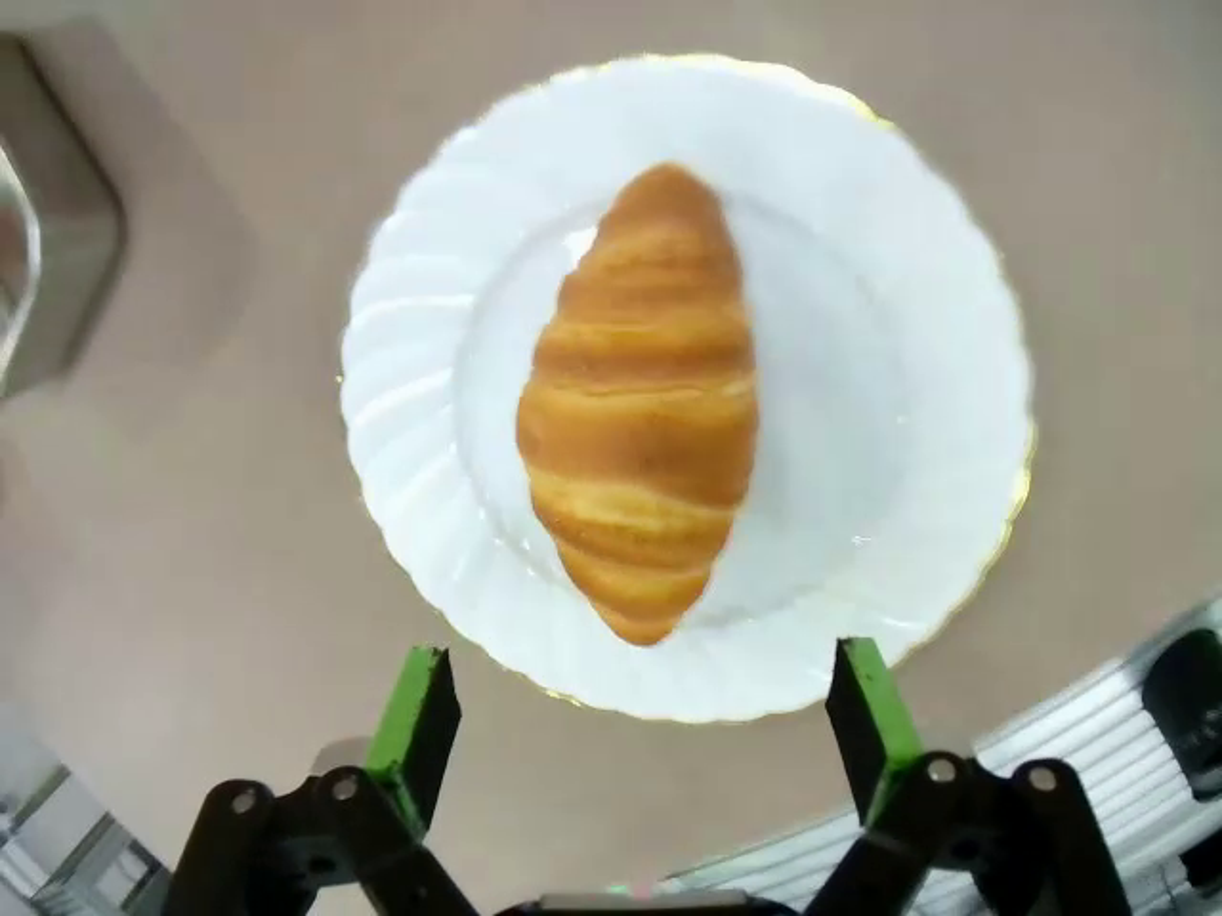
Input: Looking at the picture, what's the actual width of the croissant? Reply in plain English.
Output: It's about 0.062 metres across.
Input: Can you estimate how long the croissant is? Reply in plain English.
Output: About 0.121 metres.
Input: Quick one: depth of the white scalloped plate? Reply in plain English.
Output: Depth: 0.191 metres.
